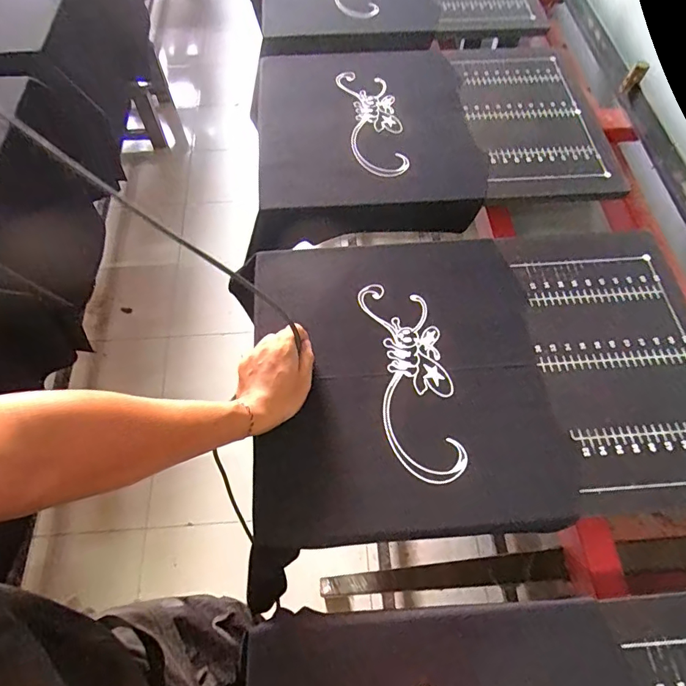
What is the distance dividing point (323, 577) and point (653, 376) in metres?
0.826

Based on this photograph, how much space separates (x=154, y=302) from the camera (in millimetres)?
1808

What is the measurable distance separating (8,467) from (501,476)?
46.7 centimetres

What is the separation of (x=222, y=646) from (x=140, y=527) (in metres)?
0.993

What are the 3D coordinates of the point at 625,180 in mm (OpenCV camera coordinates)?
(469, -270, 772)

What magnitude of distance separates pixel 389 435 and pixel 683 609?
1.121ft

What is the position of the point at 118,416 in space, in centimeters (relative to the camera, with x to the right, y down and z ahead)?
(-17.2, 5.6, 35.6)

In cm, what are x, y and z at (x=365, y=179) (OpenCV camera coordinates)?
(3.8, -27.0, 76.8)

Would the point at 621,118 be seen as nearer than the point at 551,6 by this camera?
Yes

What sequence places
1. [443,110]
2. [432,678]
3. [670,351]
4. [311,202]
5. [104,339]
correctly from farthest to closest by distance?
[104,339], [443,110], [311,202], [670,351], [432,678]

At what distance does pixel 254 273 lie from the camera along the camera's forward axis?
68.6cm

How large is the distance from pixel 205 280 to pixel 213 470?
26.36 inches

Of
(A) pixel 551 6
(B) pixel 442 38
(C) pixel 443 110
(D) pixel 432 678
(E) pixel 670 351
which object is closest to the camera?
(D) pixel 432 678

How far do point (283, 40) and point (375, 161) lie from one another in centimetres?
40.1

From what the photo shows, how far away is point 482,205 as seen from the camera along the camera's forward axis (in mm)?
756

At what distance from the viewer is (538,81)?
0.892 meters

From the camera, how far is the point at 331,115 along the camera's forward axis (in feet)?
2.723

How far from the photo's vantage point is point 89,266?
3.375 ft

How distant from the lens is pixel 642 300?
0.653 metres

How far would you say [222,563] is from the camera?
52.14 inches

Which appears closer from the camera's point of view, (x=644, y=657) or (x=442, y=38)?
(x=644, y=657)

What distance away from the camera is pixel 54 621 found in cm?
31.8
